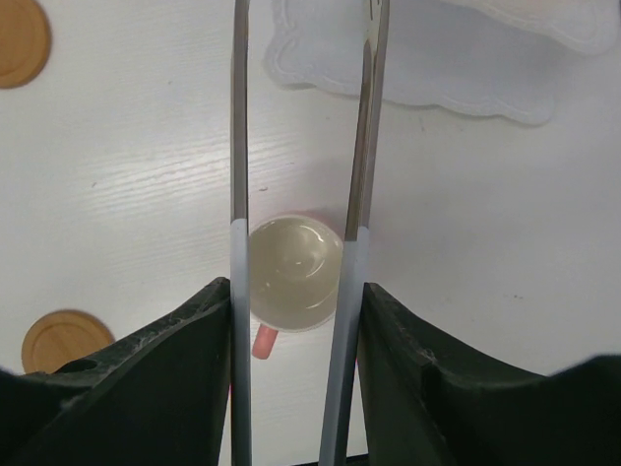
<question>For this image, determine the depth of pixel (31, 151). [centimetres] Round it. Number only.</question>
<answer>38</answer>
<question>Let me know the depth of pixel (199, 59). [centimetres] Round it. Number only.</question>
<answer>37</answer>
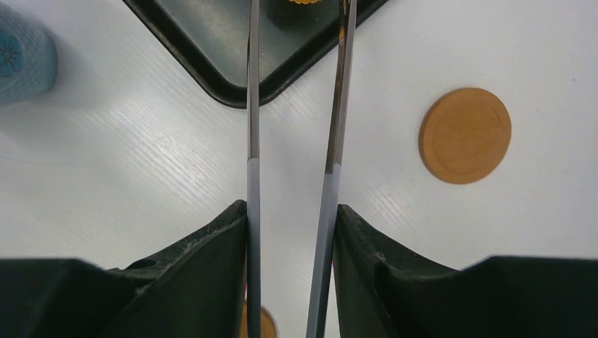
<question>For this image, determine the depth of pixel (330, 90). [centimetres] Round it. Number only.</question>
<answer>26</answer>
<question>Let me know the depth of pixel (575, 189). [centimetres] Round it. Number only.</question>
<answer>31</answer>
